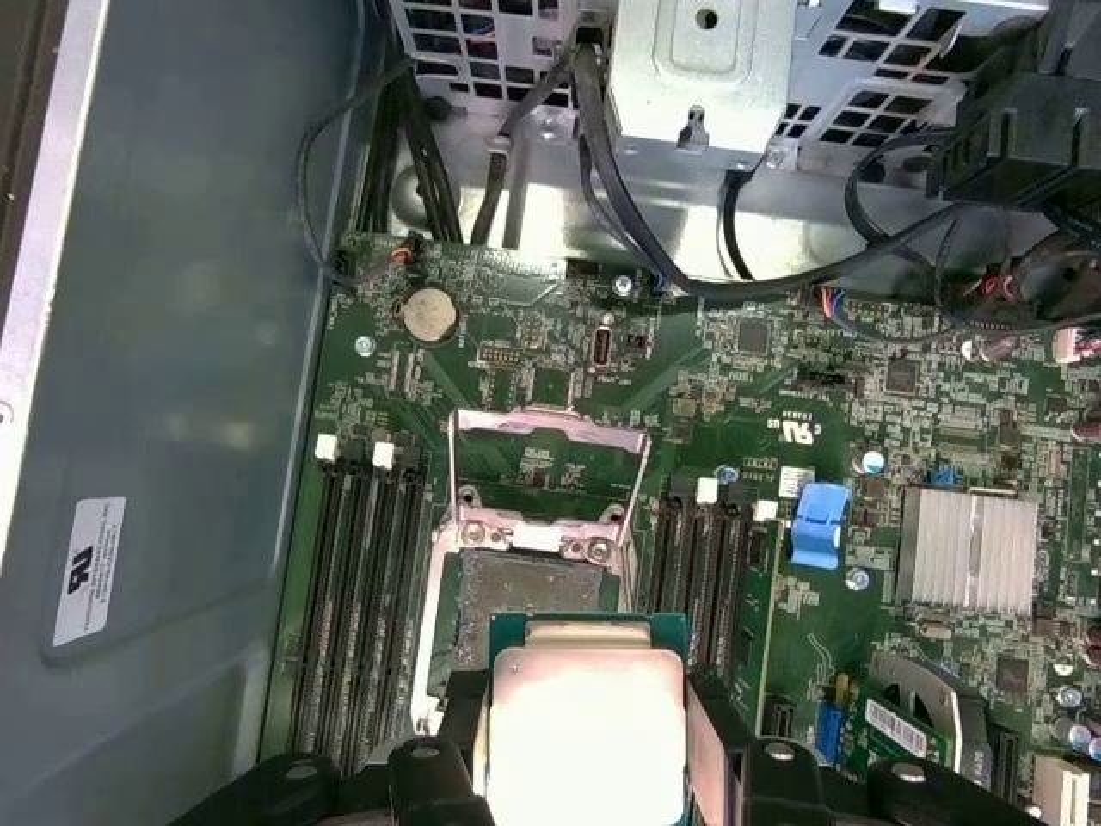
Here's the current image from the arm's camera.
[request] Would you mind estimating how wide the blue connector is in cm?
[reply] 1.7
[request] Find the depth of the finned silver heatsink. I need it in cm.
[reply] 24.4
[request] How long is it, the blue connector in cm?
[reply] 3.1
